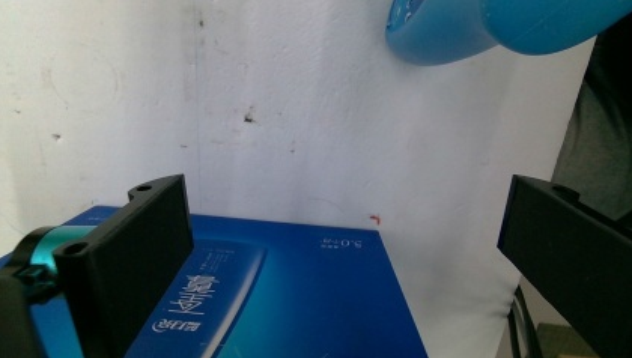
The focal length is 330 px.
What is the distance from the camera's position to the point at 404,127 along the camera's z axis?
0.850ft

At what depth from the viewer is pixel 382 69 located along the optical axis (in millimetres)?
246

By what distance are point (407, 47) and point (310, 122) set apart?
89 mm

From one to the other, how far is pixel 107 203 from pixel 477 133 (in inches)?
12.32

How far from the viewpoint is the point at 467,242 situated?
0.956 ft

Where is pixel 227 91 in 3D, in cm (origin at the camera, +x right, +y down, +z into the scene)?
(-6.7, -6.7, 24.8)

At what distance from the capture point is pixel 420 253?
29.3 centimetres

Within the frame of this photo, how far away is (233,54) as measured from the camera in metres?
0.24

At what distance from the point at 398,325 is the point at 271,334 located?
0.07 meters

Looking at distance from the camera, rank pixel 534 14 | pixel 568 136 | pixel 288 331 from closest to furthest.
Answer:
pixel 534 14 → pixel 288 331 → pixel 568 136

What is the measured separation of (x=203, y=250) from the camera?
0.23 m

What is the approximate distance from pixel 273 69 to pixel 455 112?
0.14 m

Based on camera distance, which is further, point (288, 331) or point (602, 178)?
point (602, 178)

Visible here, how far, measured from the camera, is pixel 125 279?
0.07 metres

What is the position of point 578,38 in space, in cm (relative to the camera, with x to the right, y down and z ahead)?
(8.4, -4.5, 10.3)

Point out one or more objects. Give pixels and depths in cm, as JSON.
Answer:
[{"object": "blue bottle", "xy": [477, 27], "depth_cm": 11.7}, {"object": "blue box", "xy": [298, 298], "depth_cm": 18.9}]

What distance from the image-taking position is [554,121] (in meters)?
0.26

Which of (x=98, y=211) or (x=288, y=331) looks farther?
(x=98, y=211)
